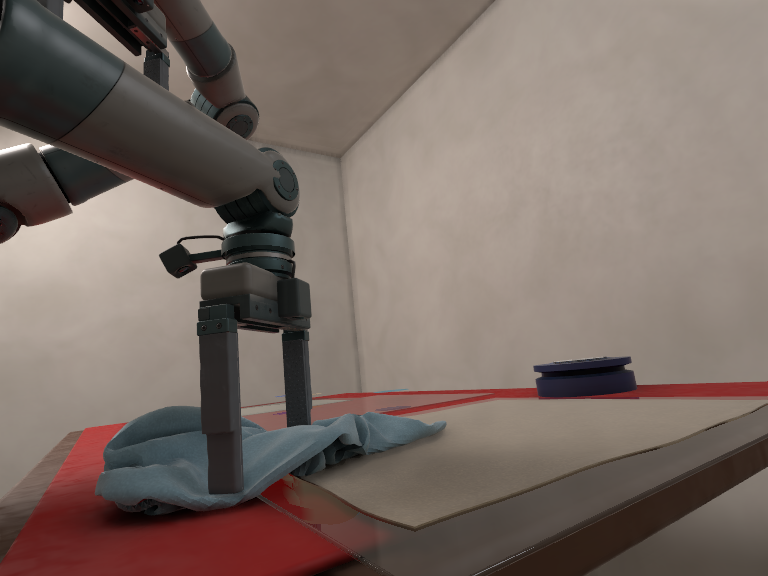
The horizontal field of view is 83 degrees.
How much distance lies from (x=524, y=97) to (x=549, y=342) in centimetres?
102.3

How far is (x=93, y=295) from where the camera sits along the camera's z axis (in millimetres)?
2217

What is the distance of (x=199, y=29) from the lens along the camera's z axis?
0.645 metres

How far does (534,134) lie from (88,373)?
235.8cm

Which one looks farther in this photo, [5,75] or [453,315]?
[453,315]

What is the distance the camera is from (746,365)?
1.175 m

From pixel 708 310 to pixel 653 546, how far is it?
30.19 inches

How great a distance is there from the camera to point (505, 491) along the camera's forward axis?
266 millimetres

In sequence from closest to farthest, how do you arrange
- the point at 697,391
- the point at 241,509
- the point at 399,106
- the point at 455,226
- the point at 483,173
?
the point at 241,509 < the point at 697,391 < the point at 483,173 < the point at 455,226 < the point at 399,106

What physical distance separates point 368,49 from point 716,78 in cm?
151.6

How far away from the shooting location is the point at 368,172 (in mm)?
2885

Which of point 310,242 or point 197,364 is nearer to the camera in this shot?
point 197,364

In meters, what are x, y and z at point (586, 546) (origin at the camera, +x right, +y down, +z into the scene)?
(0.121, 0.154, 0.257)

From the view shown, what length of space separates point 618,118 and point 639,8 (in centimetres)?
34.9

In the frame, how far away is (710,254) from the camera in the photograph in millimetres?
1248

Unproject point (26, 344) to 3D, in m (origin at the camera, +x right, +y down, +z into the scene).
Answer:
(-1.683, 0.266, 2.033)

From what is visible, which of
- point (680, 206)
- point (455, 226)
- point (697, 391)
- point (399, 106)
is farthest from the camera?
point (399, 106)

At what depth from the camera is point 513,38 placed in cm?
186.7

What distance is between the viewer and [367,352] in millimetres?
2864

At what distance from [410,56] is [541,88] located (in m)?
0.820

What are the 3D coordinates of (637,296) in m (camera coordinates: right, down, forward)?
(0.833, 0.028, 1.418)

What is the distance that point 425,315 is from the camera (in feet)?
7.717
